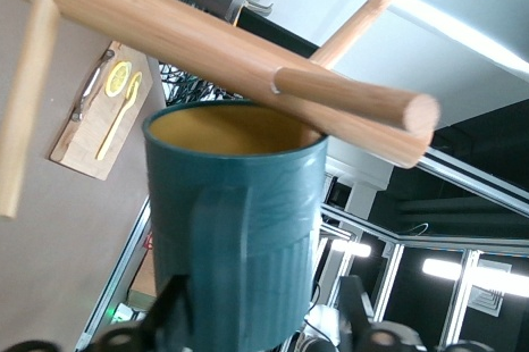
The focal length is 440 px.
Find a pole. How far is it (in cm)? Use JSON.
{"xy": [153, 2], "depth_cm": 16.3}
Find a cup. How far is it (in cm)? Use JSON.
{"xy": [233, 228], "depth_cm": 15.0}
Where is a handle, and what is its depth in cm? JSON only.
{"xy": [216, 275], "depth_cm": 14.9}
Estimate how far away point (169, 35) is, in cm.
16.3
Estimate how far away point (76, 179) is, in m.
0.789
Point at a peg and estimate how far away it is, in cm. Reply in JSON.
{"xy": [352, 94], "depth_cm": 13.8}
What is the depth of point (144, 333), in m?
0.118
